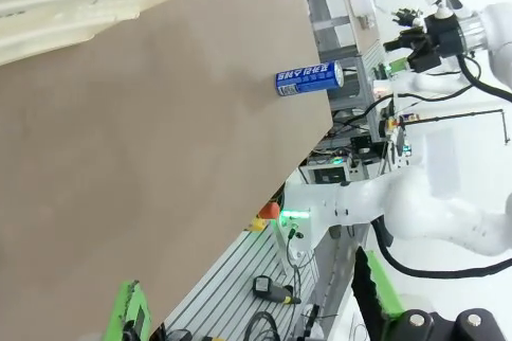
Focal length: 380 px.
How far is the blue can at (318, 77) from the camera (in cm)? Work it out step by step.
Physical size ≈ 13.3 cm
Edge pixels: (276, 83), (342, 74)
Size in the image = √((342 − 276)² + (83 − 74)²) = 67 px
Distance = focal length × physical size ÷ size in the image = 380 × 13.3 ÷ 67 = 75.4 cm
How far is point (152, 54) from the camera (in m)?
0.465
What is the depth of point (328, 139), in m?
2.795
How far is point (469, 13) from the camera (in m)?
0.613
